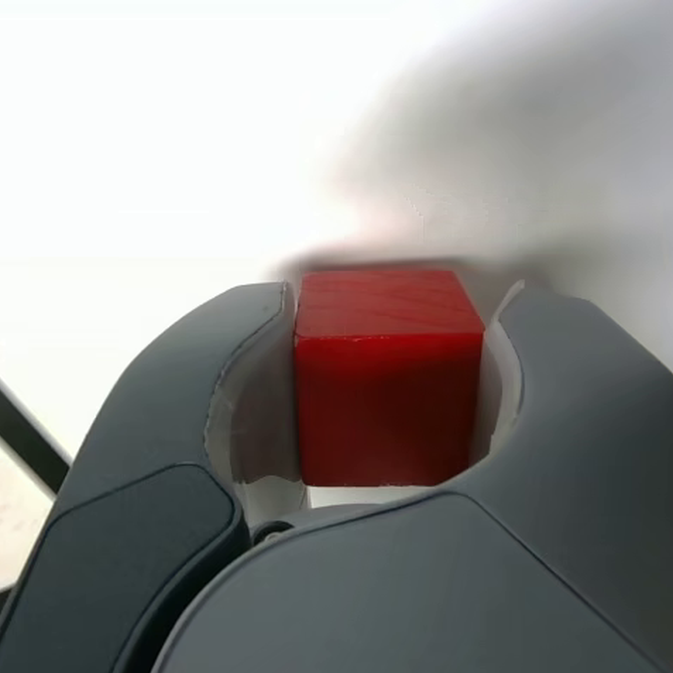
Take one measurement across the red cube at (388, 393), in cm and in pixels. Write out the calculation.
Actual span ≈ 5.3 cm
Opposite edges: (388, 271), (388, 484)
Span in the image = 484 − 271 = 213 px
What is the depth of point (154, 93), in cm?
14.6
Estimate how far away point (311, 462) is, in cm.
12.6
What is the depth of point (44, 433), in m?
0.199
